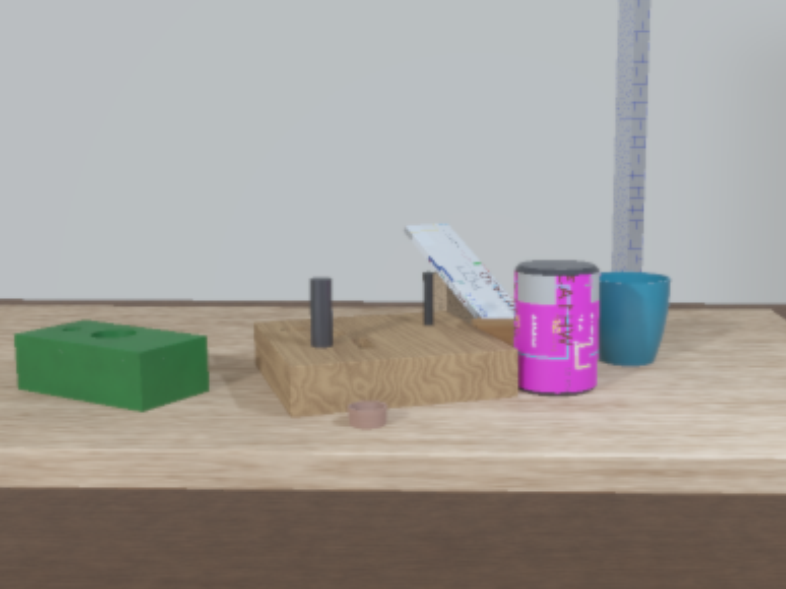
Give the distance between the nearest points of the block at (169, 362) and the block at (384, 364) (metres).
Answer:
0.052
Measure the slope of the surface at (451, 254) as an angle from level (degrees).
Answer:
33
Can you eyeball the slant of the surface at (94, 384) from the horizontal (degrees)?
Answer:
90
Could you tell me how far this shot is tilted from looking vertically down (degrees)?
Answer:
81
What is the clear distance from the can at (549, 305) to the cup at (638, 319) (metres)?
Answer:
0.057
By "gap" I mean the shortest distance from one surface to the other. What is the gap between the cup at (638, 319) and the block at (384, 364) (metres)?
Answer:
0.116
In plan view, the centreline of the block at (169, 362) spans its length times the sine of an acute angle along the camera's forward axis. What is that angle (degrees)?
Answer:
33
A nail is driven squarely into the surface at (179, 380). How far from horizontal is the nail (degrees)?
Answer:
0
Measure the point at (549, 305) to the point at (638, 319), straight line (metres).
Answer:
0.145
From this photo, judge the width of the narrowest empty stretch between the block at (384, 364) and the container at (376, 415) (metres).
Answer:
0.022
